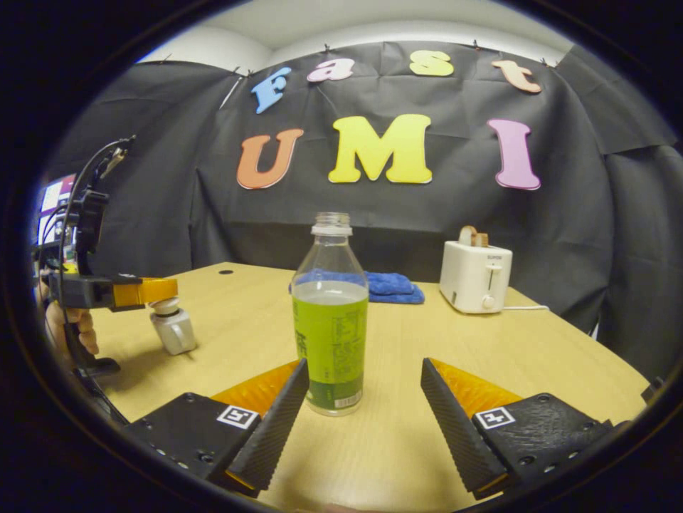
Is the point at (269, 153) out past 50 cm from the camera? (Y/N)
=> Y.
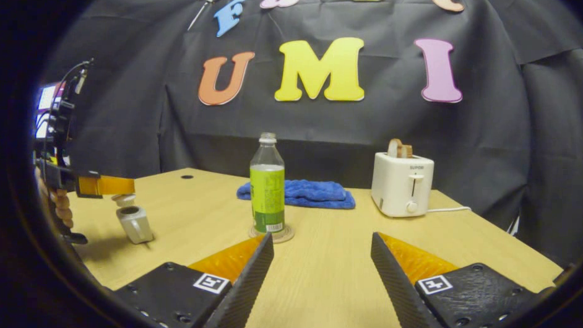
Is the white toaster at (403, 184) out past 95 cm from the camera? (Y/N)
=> N.
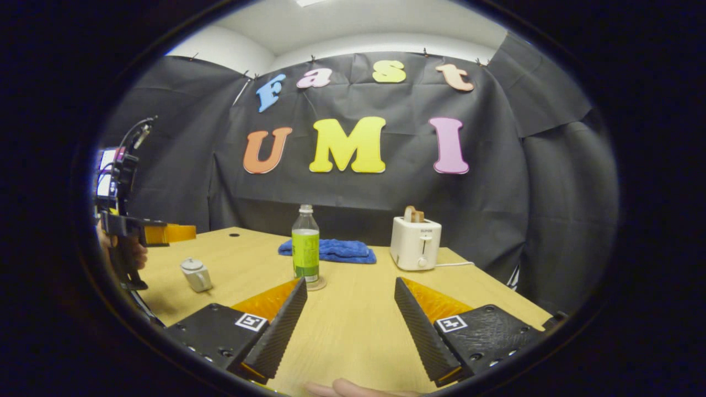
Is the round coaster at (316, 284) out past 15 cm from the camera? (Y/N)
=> Y.
